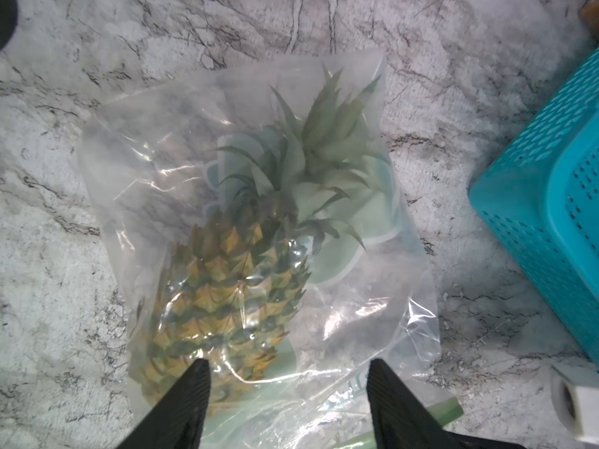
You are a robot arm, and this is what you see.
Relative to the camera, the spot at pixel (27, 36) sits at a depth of 0.184 meters.
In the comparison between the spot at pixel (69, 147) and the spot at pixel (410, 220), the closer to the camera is the spot at pixel (69, 147).
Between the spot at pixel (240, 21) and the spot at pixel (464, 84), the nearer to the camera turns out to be the spot at pixel (240, 21).
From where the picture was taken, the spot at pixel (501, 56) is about 0.258 meters away.
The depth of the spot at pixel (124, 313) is 0.215 meters.
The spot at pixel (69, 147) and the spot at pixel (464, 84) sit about 0.358 meters from each other.
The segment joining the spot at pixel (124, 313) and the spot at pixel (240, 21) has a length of 0.259 meters.
